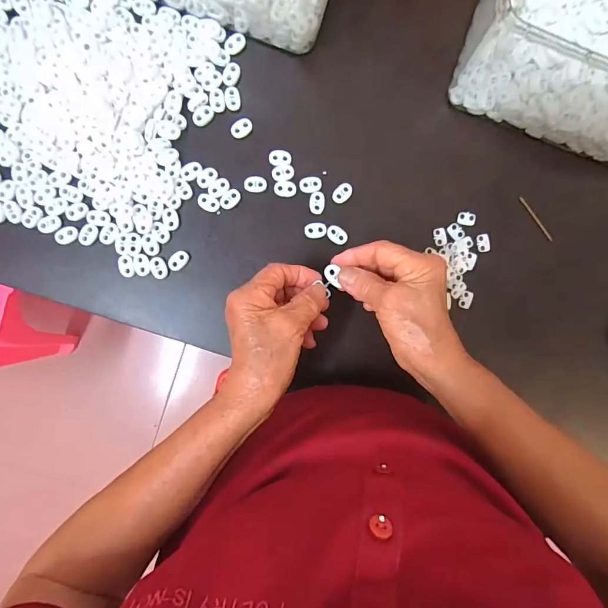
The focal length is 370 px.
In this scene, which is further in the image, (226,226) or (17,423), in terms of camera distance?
(17,423)

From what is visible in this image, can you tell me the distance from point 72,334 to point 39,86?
92.3cm

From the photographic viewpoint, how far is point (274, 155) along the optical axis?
15.08 inches

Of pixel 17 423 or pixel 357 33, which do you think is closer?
pixel 357 33

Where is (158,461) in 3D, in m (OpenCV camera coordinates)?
(-0.106, 0.114, 0.271)

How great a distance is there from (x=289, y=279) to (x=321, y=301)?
32 mm

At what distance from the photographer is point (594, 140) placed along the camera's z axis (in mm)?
362

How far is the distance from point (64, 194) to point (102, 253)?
0.226 ft

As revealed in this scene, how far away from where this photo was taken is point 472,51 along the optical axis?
370 mm

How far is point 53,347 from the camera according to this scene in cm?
105.5

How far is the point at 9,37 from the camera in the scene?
0.36 meters

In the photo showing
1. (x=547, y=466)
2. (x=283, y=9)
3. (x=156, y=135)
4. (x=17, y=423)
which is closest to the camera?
(x=547, y=466)

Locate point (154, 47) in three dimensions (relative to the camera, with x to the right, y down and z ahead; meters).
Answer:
(-0.146, -0.251, 0.365)

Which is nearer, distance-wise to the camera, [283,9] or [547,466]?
[547,466]

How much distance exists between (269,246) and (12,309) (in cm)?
77.4

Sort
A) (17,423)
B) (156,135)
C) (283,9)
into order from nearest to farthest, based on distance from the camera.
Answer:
(283,9)
(156,135)
(17,423)

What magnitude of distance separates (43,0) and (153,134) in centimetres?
16.4

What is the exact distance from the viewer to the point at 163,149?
374 millimetres

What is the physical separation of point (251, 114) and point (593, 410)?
49.6 cm

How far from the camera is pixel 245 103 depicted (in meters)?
0.38

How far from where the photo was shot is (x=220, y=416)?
263 millimetres

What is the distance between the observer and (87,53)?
355 mm

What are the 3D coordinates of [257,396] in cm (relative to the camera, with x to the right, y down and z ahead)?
(-3.3, 6.4, 26.1)
